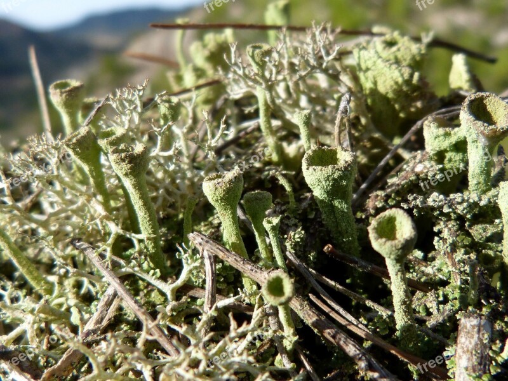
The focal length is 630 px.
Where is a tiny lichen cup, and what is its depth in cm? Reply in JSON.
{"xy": [395, 255], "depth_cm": 5.3}
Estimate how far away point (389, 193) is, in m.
0.07
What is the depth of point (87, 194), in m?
0.07
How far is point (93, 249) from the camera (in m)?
0.07
